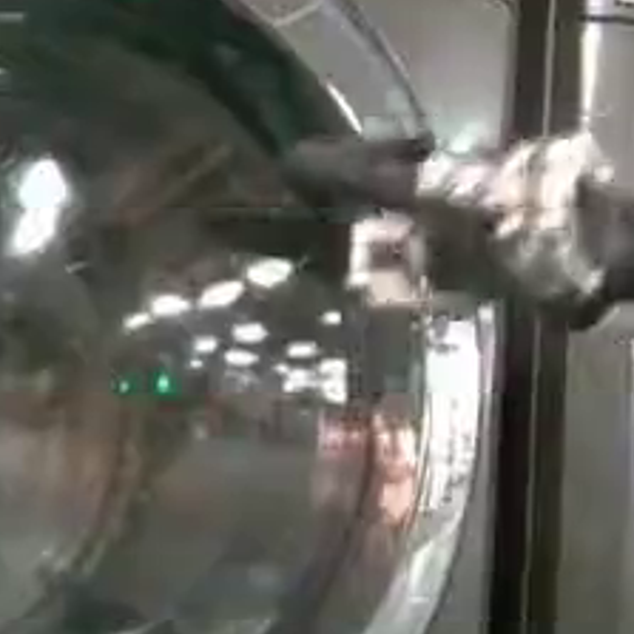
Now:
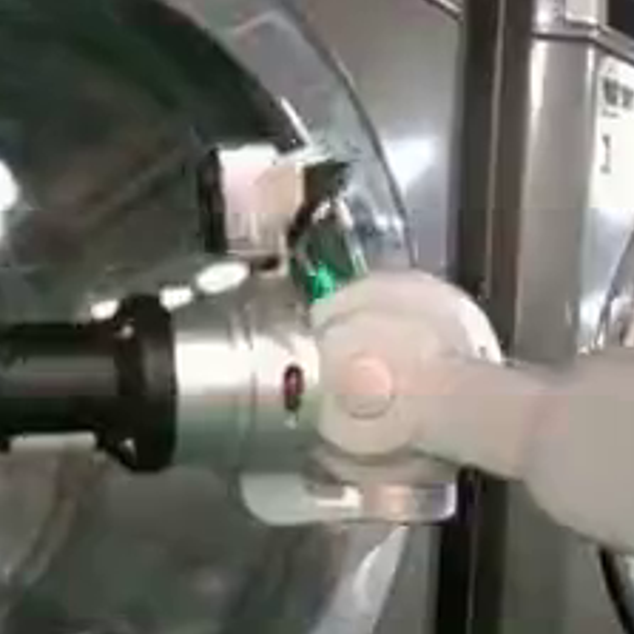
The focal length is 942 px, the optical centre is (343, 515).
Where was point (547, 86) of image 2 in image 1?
[600, 69]
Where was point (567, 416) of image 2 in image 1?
moved
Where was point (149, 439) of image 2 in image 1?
moved
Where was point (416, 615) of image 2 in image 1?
[471, 610]
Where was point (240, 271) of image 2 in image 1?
[286, 266]
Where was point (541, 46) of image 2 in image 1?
[594, 28]
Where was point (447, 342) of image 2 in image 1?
moved
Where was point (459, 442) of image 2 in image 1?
moved
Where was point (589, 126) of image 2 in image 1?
out of view
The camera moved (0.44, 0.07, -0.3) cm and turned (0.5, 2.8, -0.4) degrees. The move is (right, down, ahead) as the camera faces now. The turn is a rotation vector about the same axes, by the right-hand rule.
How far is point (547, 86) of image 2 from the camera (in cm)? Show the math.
Same point in image 1: (600, 69)
Lens distortion: small
With the camera's turn undone = (600, 69) rotated by (-0.5, -2.8, 0.4) degrees = (553, 86)
Disparity in x = 553 - 547 = 6 px, too small to triangulate
Estimated depth: about 77.5 cm
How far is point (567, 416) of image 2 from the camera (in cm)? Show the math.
Same point in image 1: it moved, so can't triangulate
Estimated depth: about 35.9 cm
